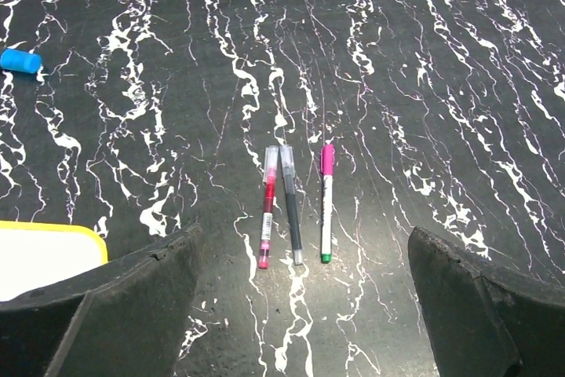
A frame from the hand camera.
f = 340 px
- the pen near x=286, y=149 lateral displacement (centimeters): left: 2.7
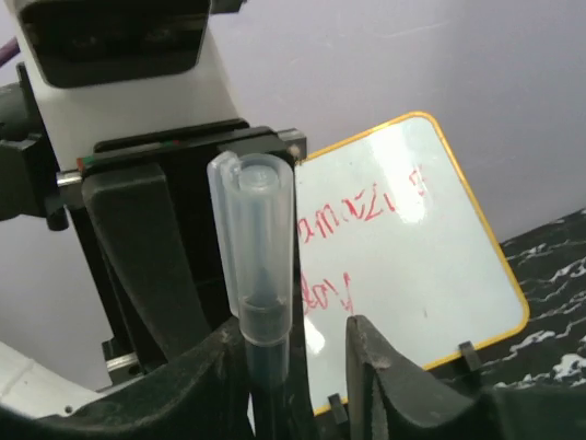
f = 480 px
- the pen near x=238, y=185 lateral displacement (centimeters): left: 0.9
